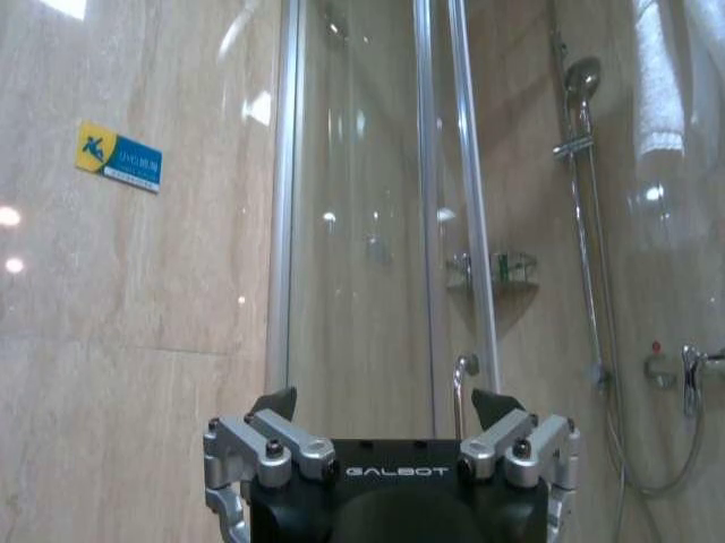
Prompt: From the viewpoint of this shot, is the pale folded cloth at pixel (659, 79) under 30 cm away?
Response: no

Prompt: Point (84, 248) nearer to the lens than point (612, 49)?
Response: yes

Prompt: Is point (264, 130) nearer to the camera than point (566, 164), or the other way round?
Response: point (264, 130)

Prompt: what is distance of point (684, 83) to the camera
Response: 42.7 cm

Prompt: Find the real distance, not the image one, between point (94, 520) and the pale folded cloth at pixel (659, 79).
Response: 85.5 cm

